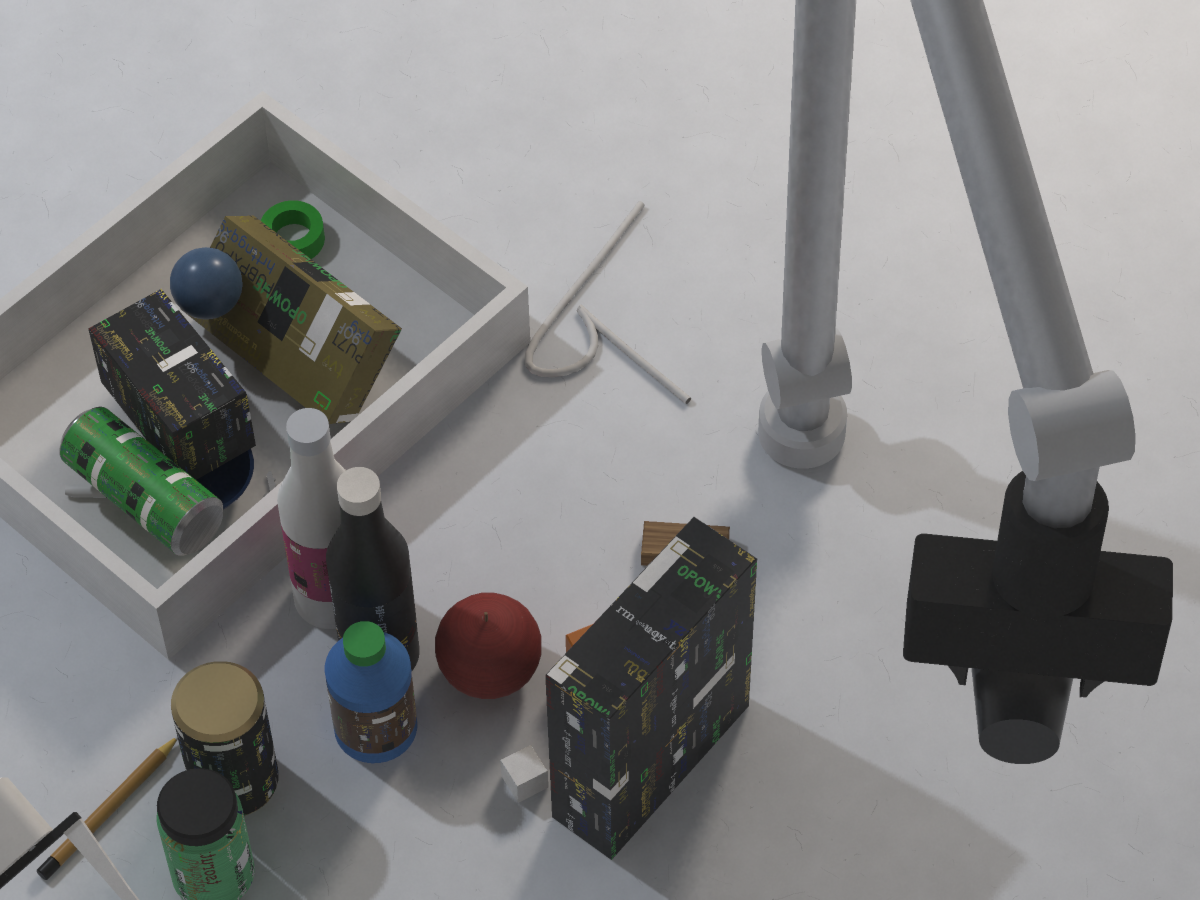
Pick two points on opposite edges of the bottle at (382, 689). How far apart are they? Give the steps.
Actual span: about 6.0 cm
Edge pixels: (329, 697), (412, 686)
Span in the image = sqrt((412 - 329)^2 + (697 - 686)^2) = 84 px
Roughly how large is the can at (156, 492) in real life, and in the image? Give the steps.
Actual span: about 14.0 cm
Edge pixels: (71, 423), (211, 538)
Span in the image = sqrt((211 - 71)^2 + (538 - 423)^2) = 181 px
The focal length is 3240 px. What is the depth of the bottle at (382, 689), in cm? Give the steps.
Depth = focal length * actual span / span in the image = 3240 * 6.0 / 84 = 231.4 cm
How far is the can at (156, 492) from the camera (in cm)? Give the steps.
Depth = focal length * actual span / span in the image = 3240 * 14.0 / 181 = 250.6 cm
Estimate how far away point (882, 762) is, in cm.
239.7
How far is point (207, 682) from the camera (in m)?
2.301
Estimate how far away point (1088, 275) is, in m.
2.647
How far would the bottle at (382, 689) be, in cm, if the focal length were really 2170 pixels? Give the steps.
Depth = focal length * actual span / span in the image = 2170 * 6.0 / 84 = 155.0 cm
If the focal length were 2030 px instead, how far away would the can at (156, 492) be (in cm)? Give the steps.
Depth = focal length * actual span / span in the image = 2030 * 14.0 / 181 = 157.0 cm
